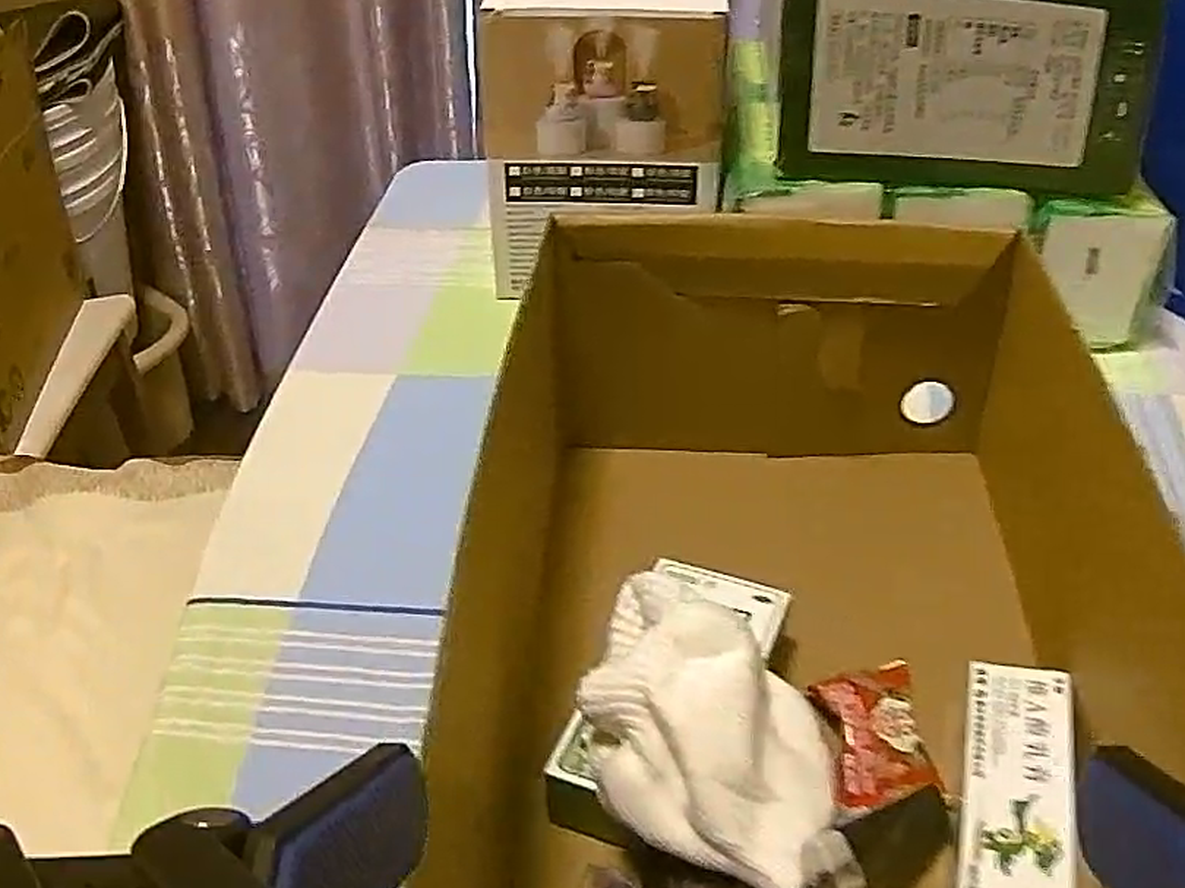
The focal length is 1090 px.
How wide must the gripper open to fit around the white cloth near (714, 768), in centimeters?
Approx. 8.8 cm.
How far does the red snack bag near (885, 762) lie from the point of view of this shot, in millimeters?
Approx. 392 mm.
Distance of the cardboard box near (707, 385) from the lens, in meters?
Approx. 0.517 m.
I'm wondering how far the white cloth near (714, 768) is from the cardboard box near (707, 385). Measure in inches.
Approx. 9.5 in.
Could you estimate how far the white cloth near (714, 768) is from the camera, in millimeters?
Approx. 316 mm.
